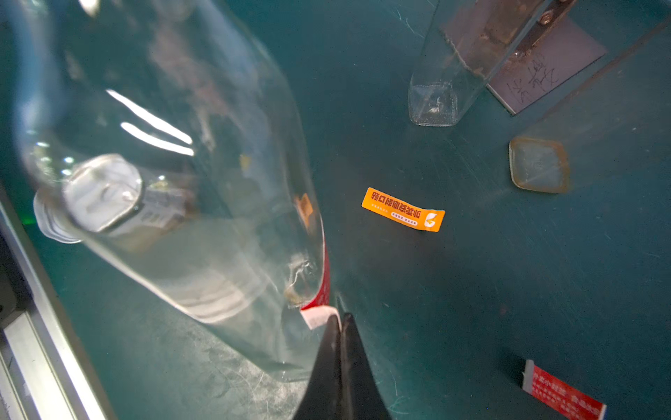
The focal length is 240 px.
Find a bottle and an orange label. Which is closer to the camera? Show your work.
Bottle: at (476, 29), depth ≈ 16.8 cm
Orange label: at (423, 219), depth ≈ 23.2 cm
Comparison: 16.8 < 23.2
Answer: bottle
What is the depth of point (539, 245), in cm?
22.5
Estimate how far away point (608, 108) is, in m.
0.161
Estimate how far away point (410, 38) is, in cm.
30.1
